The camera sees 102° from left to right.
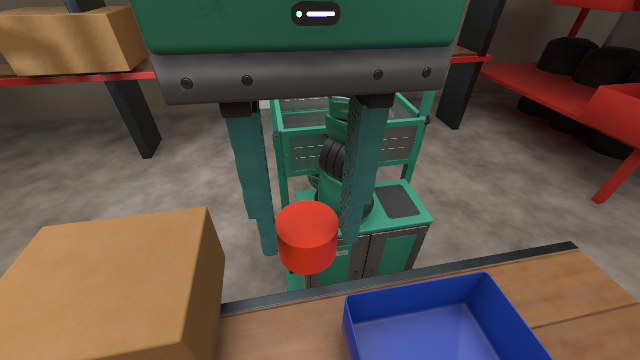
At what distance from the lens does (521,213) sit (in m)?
1.890

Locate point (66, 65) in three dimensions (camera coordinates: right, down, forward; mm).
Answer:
(-1723, -778, 1786)

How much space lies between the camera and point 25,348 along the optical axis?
33.8 cm

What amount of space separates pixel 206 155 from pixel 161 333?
2294mm

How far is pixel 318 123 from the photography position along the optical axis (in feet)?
3.694

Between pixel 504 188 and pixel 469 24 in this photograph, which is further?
pixel 469 24

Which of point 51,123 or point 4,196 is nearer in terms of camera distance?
point 4,196

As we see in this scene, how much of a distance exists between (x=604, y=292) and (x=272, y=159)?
84.59 inches

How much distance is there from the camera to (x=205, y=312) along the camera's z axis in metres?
0.457

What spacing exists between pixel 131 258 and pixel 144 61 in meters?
2.266

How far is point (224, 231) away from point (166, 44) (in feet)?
5.860

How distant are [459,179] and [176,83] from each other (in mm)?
2416

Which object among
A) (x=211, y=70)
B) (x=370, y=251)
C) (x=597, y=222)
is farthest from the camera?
(x=597, y=222)

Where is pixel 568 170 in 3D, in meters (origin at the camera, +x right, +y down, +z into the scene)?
(2.176, -0.083, 2.300)

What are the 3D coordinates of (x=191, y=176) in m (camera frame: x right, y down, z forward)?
(-1.074, -0.029, 2.196)

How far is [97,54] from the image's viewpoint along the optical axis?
1.781 m

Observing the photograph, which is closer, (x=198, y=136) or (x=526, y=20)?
(x=198, y=136)

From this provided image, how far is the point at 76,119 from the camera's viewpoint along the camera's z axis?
292.6cm

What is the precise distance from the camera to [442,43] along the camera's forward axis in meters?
0.116

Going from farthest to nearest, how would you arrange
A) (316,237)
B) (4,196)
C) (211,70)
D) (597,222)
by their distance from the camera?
(4,196)
(597,222)
(316,237)
(211,70)

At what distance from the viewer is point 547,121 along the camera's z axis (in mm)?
2994

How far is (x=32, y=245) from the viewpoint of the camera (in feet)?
1.519

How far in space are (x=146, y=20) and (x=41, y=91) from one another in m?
3.920
